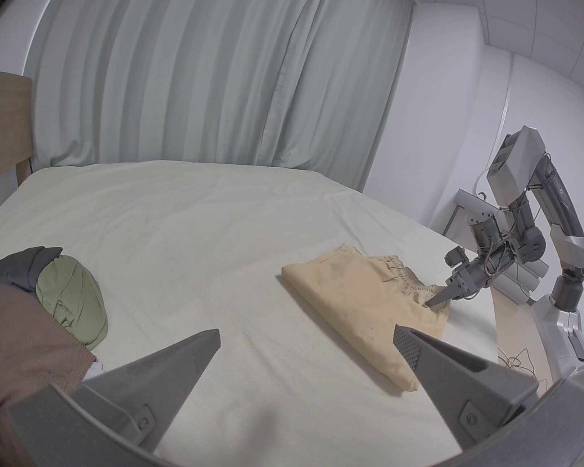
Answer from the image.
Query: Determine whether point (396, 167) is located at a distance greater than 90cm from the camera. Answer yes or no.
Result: yes
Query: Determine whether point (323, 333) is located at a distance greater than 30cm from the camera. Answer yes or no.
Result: no
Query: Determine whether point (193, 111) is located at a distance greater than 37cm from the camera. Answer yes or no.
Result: yes
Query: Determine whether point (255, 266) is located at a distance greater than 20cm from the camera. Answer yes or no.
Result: yes
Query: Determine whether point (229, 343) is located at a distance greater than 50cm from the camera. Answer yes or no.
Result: no
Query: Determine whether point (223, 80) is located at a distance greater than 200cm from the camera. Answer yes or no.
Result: no
